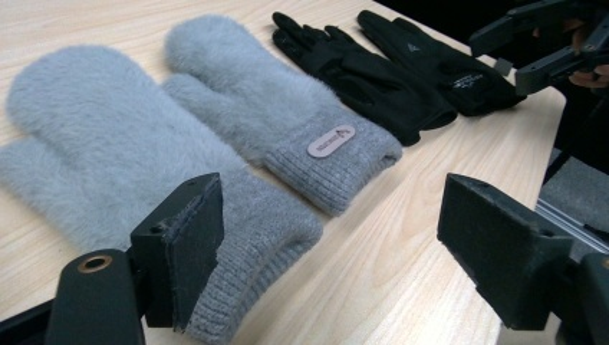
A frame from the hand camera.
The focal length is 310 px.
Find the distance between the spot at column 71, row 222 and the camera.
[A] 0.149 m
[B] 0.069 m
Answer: [A] 0.149 m
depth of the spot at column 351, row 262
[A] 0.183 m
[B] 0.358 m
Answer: [A] 0.183 m
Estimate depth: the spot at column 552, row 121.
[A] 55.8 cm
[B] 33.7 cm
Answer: [B] 33.7 cm
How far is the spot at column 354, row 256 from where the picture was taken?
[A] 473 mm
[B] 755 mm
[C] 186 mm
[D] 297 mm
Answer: [C] 186 mm
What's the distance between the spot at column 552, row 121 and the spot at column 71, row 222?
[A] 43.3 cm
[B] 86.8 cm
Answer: [A] 43.3 cm
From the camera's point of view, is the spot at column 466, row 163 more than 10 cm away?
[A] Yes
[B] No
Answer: [A] Yes
